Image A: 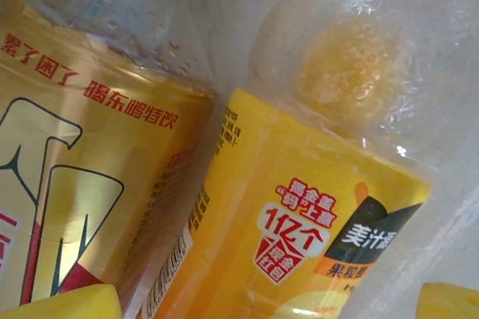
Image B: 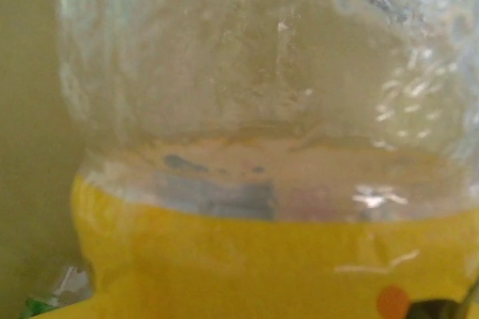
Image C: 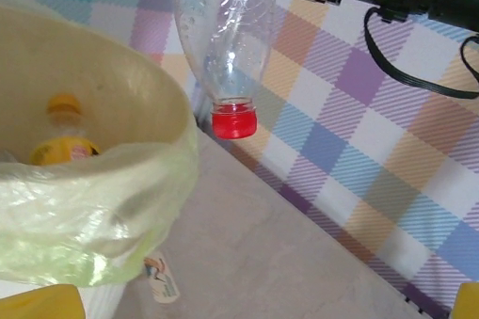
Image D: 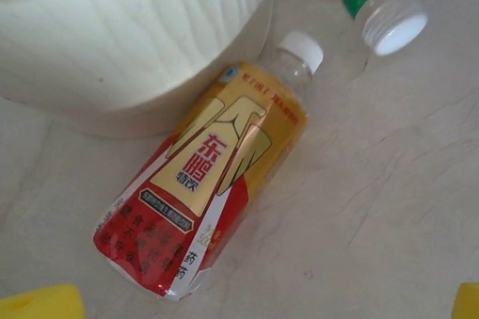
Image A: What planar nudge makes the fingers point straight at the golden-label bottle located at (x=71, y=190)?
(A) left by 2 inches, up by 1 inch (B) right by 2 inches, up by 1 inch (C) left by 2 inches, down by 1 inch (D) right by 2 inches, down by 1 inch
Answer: A
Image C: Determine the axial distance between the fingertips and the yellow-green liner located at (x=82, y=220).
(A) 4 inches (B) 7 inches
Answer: A
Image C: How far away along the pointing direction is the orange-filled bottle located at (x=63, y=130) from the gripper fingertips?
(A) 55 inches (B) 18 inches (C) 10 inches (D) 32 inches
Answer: C
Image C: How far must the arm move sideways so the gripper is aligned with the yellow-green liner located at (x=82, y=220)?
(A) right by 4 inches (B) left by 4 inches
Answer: B
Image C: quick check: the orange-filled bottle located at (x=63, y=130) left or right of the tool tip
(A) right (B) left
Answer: B
